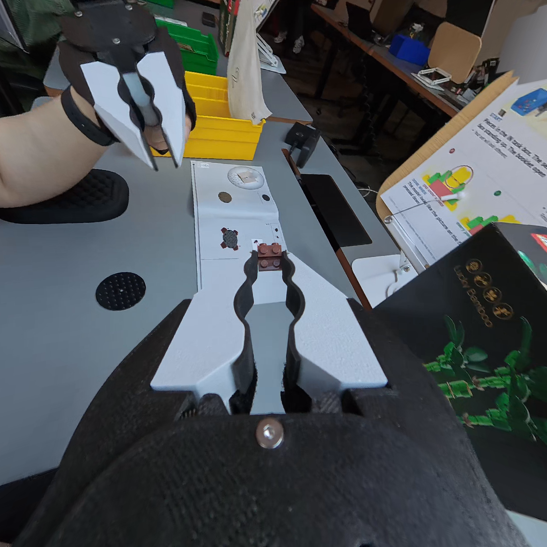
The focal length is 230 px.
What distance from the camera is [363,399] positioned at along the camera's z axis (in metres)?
0.060

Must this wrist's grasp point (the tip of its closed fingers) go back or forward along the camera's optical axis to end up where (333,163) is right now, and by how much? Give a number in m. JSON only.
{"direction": "forward", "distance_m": 0.548}

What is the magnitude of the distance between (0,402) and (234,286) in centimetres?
34.4

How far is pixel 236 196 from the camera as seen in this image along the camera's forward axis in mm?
505

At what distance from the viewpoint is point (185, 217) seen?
0.450 metres

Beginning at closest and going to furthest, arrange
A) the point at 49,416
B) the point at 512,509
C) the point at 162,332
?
the point at 162,332 < the point at 512,509 < the point at 49,416

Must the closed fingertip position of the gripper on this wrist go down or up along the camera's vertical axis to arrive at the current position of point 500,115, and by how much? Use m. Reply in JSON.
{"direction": "up", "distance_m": 0.178}

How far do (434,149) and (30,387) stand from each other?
60.4cm

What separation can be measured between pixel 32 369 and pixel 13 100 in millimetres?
756

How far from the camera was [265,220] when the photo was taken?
495mm

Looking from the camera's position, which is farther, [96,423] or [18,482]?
[18,482]

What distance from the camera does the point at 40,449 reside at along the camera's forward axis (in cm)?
23.8

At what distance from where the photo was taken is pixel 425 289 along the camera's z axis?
0.239 m

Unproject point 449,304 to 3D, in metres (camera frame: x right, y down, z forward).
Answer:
(0.163, 0.029, 0.213)

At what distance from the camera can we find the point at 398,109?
131.06 inches

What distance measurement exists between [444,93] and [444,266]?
1.960m

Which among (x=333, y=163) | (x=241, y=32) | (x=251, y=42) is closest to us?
(x=251, y=42)

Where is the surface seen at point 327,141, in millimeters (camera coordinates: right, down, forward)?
(562, -1372, 2389)

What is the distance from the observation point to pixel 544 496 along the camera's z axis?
0.477 feet

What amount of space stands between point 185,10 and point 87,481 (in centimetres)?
181.9

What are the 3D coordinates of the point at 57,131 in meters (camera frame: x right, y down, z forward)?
(-0.286, -0.188, 0.304)

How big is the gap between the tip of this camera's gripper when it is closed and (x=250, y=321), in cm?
23.4

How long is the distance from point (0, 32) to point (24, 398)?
0.748 m

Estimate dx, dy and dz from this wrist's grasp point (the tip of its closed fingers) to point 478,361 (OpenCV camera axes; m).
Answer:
(0.168, 0.085, 0.033)

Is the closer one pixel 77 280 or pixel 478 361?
pixel 478 361

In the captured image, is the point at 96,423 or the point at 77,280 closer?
the point at 96,423

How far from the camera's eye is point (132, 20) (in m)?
0.196
